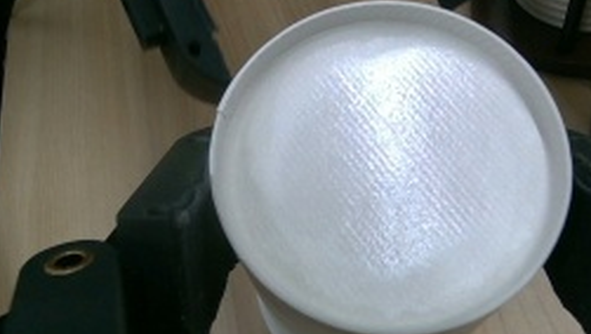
[request] How far away from the viewer does the cup at [389, 194] sit? Measure in cm. Tell me briefly.
[reply] Maybe 7.6 cm.
[request] Can you see whether point [446, 259] or point [52, 104] is farther from the camera? Tell me briefly.
[reply] Point [52, 104] is the farther one.
[request] What is the distance between the camera and point [582, 172]? Measure in cm. Tell me briefly.
[reply] Depth: 7.8 cm.
[request] How much distance separates the camera from point [530, 154]? Measure in cm. Tell me briefly.
[reply] I'd say 7.6 cm.
[request] From the cup at [389, 194], how far is point [161, 306]? Measure in cm. Tell me briefly.
[reply] Around 3.6 cm.
[request] Point [337, 99]: less than 5 cm from camera?
[reply] no
